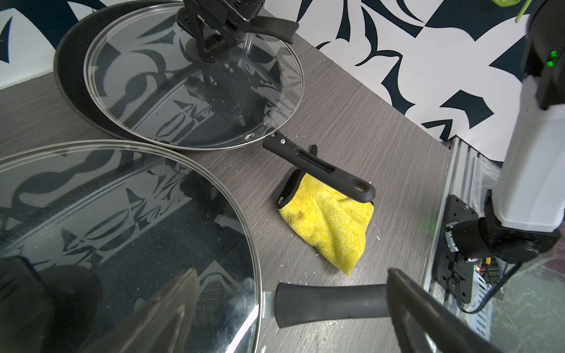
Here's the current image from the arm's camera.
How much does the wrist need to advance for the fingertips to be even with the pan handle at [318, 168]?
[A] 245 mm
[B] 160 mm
[B] 160 mm
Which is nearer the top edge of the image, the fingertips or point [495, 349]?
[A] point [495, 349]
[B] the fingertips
[B] the fingertips
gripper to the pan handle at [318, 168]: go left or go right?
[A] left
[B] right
[B] right
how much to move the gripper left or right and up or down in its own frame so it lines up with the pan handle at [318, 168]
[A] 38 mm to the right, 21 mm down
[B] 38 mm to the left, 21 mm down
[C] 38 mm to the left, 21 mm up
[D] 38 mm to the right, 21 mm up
[A] 38 mm to the right, 21 mm down
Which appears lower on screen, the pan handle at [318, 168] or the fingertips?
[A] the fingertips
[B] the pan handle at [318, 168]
[A] the fingertips
